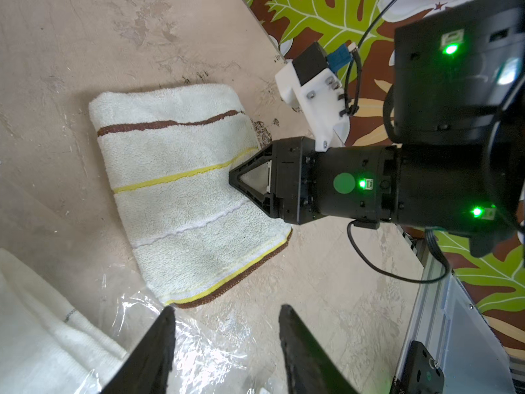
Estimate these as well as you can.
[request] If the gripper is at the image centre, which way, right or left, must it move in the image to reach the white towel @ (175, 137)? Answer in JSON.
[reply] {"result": "left"}
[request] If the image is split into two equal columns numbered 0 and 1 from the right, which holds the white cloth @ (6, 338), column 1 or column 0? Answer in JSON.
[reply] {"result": "column 1"}
